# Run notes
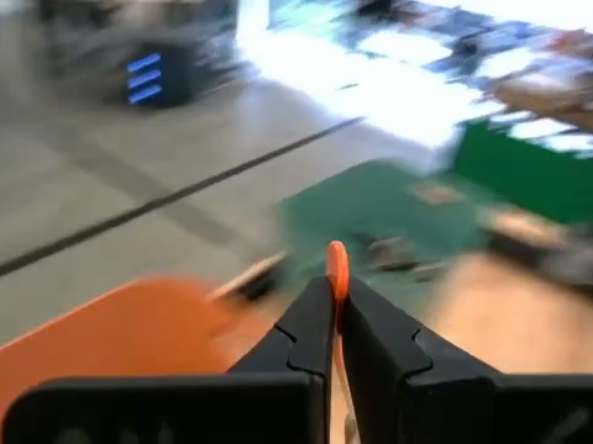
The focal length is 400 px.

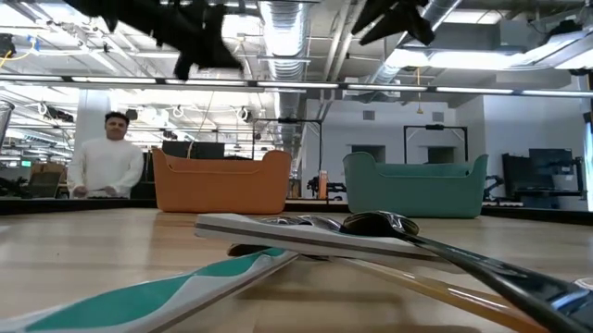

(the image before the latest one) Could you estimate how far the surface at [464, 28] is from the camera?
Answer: about 3378 mm
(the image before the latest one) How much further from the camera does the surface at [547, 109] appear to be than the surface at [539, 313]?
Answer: about 1089 mm
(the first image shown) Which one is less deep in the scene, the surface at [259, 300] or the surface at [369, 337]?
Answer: the surface at [369, 337]
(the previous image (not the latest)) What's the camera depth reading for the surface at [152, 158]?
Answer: about 2469 mm
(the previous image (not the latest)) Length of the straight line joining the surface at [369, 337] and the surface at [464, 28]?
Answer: about 3966 mm
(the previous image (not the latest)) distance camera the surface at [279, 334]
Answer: about 72 mm
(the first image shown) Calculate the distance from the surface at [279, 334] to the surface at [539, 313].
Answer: about 579 mm
